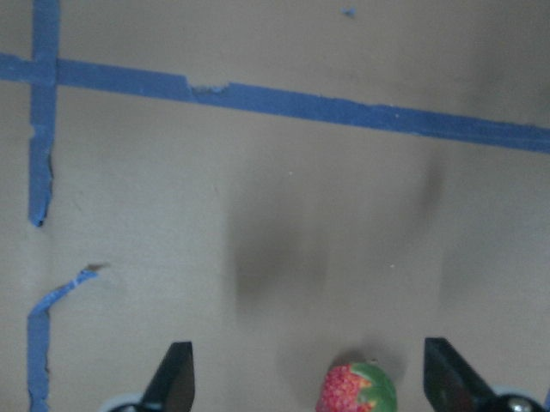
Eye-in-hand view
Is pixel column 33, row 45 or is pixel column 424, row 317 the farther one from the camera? pixel column 424, row 317
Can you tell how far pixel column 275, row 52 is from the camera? 15.1 centimeters
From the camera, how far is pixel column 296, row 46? 15.0 centimeters
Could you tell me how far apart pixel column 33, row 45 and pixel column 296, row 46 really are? 9.8 centimeters
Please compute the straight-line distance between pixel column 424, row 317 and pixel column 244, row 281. 8.2 centimeters
